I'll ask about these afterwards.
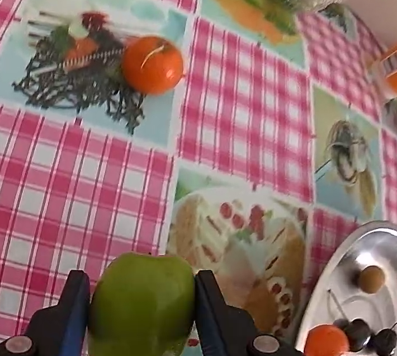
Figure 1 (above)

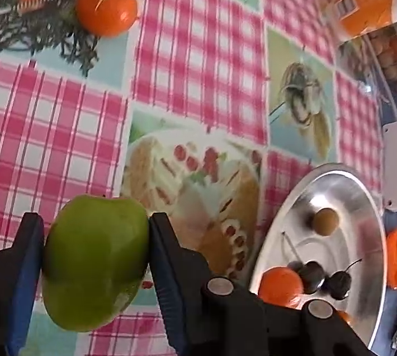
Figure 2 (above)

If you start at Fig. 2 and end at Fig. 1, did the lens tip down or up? Up.
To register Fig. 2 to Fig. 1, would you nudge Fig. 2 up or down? Down.
